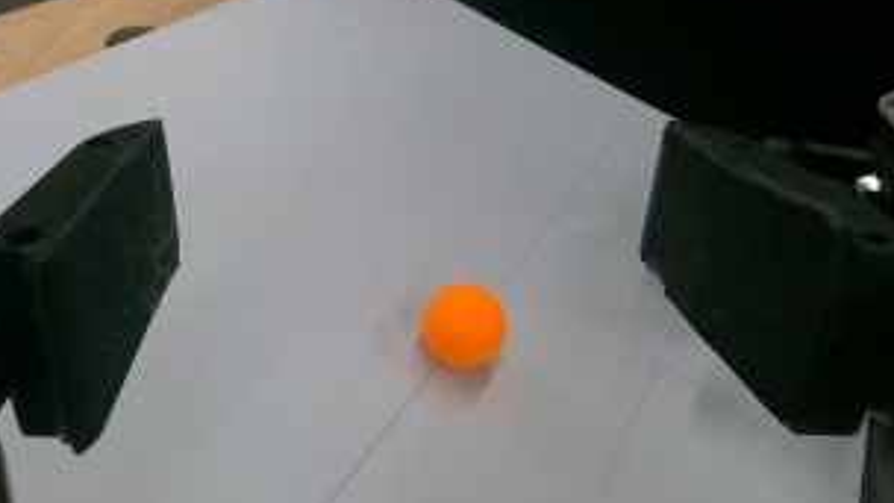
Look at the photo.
- the ball at (463,322) real width (mm): 40
- depth of the ball at (463,322) (mm): 292
